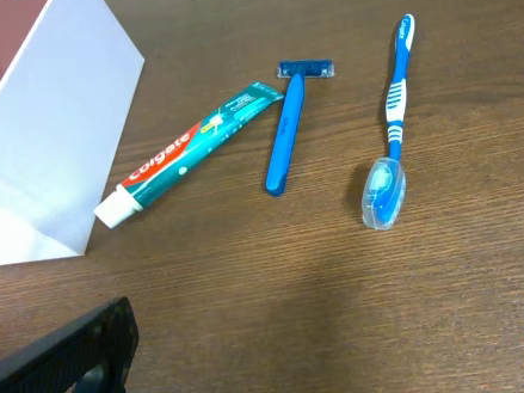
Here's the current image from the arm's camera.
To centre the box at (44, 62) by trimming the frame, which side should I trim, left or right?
right
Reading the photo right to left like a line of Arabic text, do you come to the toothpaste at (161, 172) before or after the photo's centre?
after
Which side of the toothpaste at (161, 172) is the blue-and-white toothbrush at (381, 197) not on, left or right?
left
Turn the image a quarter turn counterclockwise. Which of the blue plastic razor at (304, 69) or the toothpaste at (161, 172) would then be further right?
the toothpaste
